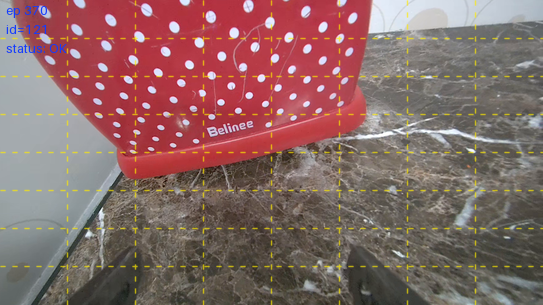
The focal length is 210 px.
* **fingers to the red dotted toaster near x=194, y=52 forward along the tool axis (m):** 0.089
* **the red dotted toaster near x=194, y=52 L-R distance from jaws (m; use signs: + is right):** -0.034
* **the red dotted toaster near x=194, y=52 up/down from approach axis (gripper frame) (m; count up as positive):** 0.076
